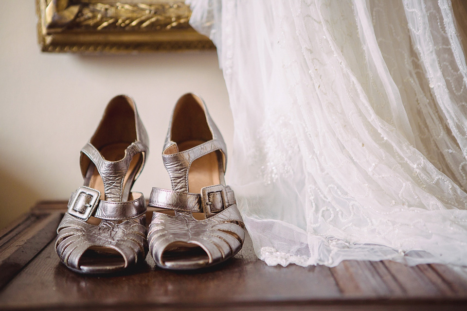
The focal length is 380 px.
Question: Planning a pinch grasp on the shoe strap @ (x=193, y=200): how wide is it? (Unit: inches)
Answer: The shoe strap @ (x=193, y=200): about 0.7in.

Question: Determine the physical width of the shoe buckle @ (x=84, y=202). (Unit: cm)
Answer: Somewhere near 2.6cm.

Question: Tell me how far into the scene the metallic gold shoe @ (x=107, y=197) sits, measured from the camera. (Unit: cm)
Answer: Roughly 40.2cm from the viewpoint.

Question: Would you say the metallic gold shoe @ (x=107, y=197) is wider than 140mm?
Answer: no

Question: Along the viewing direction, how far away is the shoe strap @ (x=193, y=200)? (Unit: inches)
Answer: I'd say 15.3in.

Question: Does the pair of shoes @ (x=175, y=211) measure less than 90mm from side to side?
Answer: no

